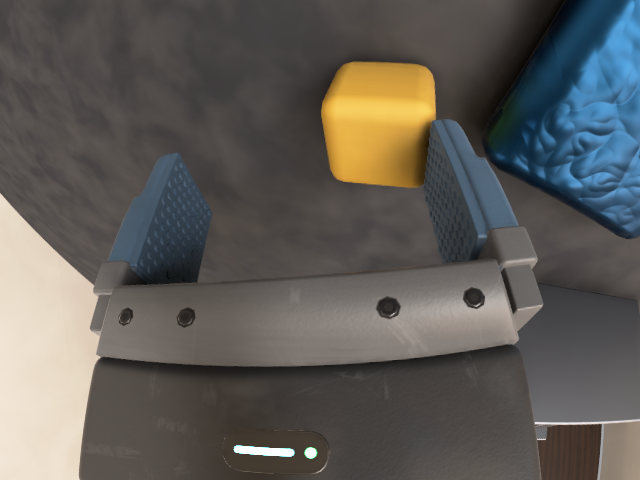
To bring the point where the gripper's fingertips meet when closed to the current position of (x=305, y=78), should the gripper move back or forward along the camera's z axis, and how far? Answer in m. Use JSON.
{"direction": "forward", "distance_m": 0.026}

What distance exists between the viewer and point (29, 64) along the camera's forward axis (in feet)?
0.549

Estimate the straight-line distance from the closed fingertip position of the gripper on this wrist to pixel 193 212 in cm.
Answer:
4.9

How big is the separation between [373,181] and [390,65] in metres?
0.052

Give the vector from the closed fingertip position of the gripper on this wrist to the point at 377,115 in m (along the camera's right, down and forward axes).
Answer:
(0.026, -0.017, -0.015)

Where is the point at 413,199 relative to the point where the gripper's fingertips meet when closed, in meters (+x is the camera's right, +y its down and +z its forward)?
(0.065, 0.002, 0.078)

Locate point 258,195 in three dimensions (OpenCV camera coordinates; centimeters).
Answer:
(-4.6, -3.3, 24.4)

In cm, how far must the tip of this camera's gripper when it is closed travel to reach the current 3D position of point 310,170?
8.2

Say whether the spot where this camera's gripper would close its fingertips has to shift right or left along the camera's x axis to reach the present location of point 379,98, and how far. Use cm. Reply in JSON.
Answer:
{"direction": "right", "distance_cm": 2.7}

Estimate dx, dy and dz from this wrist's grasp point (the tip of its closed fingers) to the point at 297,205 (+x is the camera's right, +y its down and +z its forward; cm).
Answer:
(-1.1, 0.2, 11.4)

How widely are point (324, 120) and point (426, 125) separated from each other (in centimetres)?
3.9

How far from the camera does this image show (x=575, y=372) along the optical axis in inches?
7.62

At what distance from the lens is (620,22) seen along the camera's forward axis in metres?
0.061

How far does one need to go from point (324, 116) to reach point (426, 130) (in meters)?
0.039

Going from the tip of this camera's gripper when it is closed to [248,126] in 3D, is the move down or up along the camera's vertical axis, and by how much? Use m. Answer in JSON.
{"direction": "up", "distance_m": 0.041}

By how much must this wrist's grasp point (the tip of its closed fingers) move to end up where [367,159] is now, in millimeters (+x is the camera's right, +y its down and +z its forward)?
(24, -5, 3)

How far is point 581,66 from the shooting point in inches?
3.22

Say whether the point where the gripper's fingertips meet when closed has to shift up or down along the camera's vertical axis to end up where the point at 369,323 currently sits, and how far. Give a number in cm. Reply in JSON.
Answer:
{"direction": "down", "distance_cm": 4.4}

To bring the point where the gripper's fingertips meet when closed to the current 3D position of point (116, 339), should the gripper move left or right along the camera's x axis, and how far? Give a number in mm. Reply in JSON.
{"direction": "left", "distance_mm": 43}

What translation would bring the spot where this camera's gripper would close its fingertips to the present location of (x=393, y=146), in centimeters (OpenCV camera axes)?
(3.3, -0.8, -0.6)
